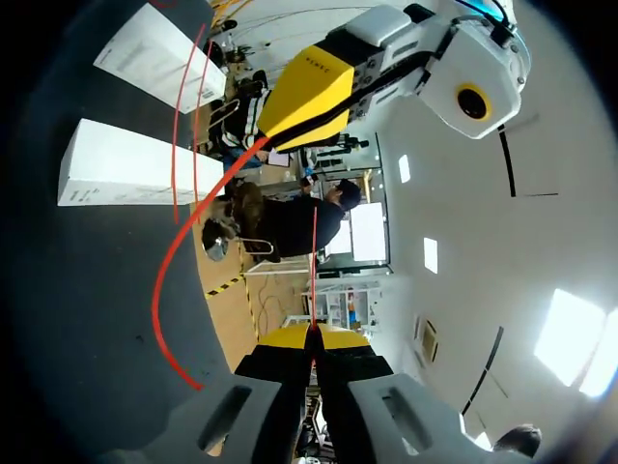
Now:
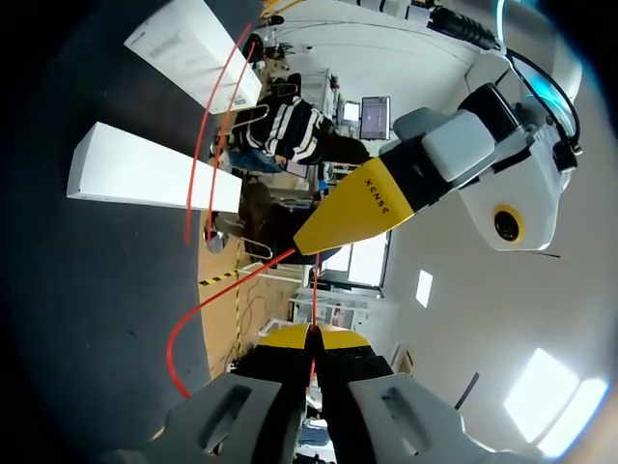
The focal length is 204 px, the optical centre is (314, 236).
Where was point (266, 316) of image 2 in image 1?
[281, 314]
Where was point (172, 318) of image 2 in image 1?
[179, 317]
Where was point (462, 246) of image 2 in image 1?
[459, 206]
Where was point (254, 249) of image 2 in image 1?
[254, 248]
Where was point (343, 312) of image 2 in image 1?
[357, 295]
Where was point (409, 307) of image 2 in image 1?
[421, 277]
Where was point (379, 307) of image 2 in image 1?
[391, 283]
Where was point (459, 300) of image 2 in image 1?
[467, 258]
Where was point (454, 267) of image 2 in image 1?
[456, 227]
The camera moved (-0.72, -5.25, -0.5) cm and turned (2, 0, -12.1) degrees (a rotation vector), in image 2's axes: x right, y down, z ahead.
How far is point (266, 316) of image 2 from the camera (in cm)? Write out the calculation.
Same point in image 1: (281, 314)
Lens distortion: too large to triangulate
Depth by eye ≈ 292.7 cm
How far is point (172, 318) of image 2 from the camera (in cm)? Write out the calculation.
Same point in image 1: (179, 317)
Lens distortion: too large to triangulate
Depth by eye ≈ 30.5 cm
